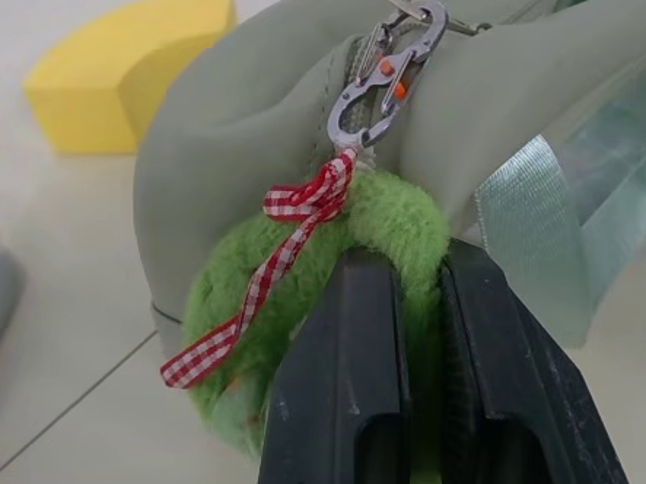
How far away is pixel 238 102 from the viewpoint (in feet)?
0.400

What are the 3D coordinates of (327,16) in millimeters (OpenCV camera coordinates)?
(1, -53, 134)

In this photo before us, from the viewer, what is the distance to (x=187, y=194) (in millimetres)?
117

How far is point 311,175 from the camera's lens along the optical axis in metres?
0.107

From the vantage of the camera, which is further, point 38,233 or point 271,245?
point 38,233

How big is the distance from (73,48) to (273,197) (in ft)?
0.861

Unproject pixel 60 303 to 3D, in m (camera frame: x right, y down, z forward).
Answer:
(-0.119, 0.028, 0.268)

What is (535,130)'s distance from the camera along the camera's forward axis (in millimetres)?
96

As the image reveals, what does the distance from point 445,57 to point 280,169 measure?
0.120ft

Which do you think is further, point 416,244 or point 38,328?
point 38,328

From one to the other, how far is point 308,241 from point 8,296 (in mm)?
216

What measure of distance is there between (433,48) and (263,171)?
0.127 feet

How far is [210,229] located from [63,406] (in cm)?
16.5

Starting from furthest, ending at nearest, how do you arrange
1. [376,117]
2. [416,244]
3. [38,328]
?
[38,328] → [376,117] → [416,244]

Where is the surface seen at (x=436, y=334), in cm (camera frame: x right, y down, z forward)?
(1.5, 1.2, 7.7)

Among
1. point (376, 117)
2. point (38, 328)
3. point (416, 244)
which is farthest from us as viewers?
point (38, 328)

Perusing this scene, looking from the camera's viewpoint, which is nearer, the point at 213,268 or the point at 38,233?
the point at 213,268

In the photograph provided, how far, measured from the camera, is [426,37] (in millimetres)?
103

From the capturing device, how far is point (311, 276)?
9.4 cm

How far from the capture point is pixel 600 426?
2.40 inches

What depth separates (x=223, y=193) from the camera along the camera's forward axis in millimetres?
113

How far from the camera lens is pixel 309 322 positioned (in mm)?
70

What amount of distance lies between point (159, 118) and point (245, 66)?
2.2 centimetres
